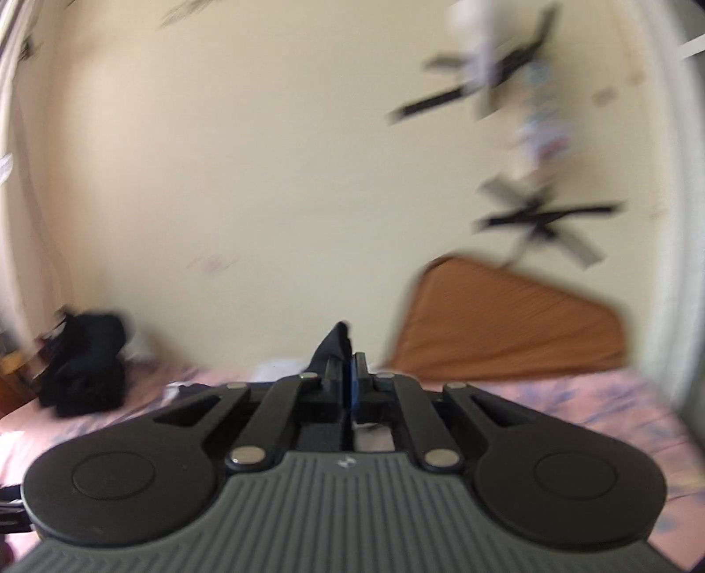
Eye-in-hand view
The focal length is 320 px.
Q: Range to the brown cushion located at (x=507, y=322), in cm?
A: 42.6 centimetres.
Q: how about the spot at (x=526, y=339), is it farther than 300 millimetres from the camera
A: Yes.
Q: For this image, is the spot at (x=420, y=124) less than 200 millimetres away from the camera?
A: No.
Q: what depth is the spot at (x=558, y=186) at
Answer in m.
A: 0.384 metres.
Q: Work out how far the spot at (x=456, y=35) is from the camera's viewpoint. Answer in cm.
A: 35.9 centimetres.
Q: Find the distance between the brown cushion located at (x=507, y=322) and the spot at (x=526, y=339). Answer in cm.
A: 4.2 centimetres.
